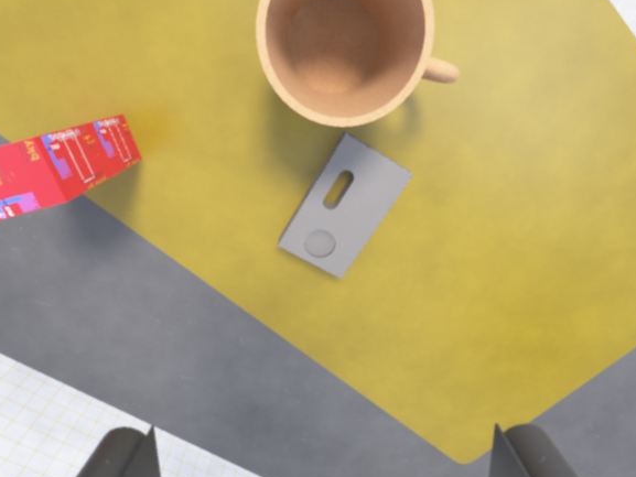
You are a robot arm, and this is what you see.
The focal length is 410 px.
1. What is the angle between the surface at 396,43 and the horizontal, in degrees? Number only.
86
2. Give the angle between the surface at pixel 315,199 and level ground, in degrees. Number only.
0
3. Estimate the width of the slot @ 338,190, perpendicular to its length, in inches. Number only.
0.5
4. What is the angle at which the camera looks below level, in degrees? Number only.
67
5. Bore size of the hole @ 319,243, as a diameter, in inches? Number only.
1.1
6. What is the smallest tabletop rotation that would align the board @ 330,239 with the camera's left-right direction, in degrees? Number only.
59
